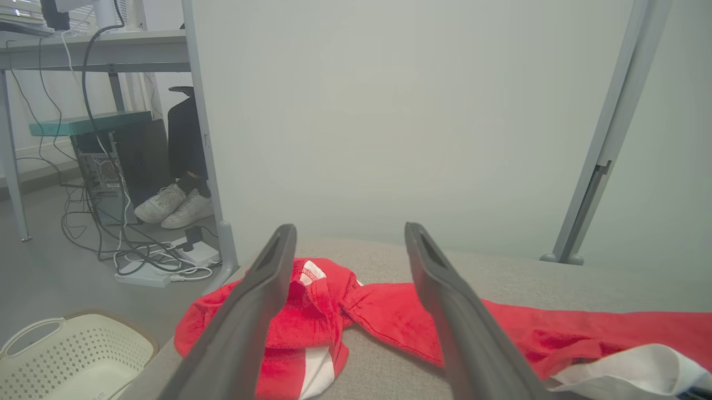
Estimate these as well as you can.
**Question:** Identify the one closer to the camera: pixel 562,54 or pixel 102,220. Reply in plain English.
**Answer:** Weighing pixel 562,54 against pixel 102,220 for camera distance, the nearer is pixel 562,54.

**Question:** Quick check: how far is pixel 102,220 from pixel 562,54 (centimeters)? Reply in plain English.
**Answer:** The segment joining pixel 102,220 and pixel 562,54 has a length of 188.2 centimetres.

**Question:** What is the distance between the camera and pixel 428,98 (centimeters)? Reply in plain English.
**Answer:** From where the picture was taken, pixel 428,98 is about 63.9 centimetres away.

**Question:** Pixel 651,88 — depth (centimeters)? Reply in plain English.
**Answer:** The estimated depth of pixel 651,88 from the camera is 55.6 centimetres.

